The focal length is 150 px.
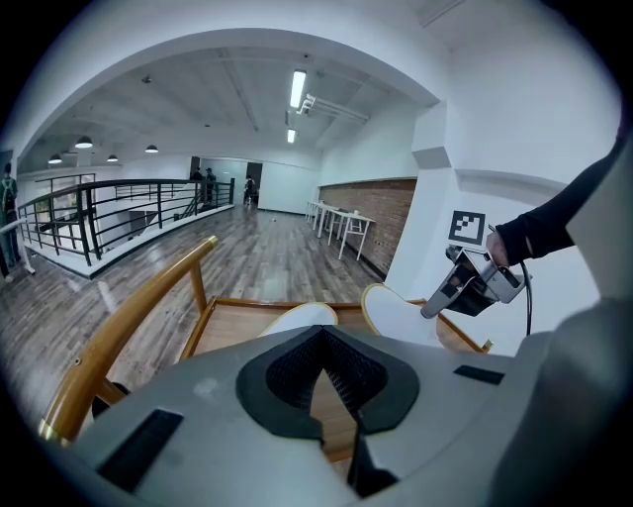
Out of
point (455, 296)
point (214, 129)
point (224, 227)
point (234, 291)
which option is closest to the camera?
point (455, 296)

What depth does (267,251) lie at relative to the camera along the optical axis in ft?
7.508

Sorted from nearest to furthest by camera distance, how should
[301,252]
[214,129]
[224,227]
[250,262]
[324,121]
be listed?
[250,262] < [301,252] < [224,227] < [324,121] < [214,129]

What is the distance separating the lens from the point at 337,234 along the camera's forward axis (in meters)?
3.781

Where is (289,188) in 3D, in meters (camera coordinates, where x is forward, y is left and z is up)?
(5.310, 1.169, 2.444)

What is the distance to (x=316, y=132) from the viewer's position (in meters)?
4.182

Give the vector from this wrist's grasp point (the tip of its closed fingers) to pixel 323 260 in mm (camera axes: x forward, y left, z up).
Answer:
(2231, -47, -61)

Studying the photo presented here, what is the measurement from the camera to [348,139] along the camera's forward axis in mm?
3274

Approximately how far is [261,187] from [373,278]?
515.0cm

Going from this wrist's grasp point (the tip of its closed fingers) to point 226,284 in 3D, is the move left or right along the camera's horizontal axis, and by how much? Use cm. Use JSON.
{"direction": "left", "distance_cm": 94.4}

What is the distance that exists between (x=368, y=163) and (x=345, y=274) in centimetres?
204.0

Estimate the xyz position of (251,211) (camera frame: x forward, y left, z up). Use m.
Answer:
(5.418, 2.670, 1.644)

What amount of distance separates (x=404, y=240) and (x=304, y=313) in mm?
1583

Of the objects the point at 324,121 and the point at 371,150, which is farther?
the point at 324,121

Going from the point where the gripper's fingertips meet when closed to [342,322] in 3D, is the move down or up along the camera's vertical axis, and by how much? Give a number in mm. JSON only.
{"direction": "down", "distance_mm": 106}

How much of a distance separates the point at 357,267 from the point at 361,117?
3027 mm

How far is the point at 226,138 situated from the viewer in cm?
413.6

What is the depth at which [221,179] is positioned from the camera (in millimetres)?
4895

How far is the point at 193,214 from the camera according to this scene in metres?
3.307

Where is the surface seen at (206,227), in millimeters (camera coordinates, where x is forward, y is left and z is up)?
(2795, 2498, 578)

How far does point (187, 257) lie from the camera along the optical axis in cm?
19.9

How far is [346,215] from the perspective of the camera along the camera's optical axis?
237.5 cm

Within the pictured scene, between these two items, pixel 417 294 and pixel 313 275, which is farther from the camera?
pixel 313 275

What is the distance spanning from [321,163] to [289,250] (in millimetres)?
4357

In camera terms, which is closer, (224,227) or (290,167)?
(224,227)

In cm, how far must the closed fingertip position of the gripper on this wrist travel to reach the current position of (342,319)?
25.4

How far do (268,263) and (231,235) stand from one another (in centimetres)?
134.2
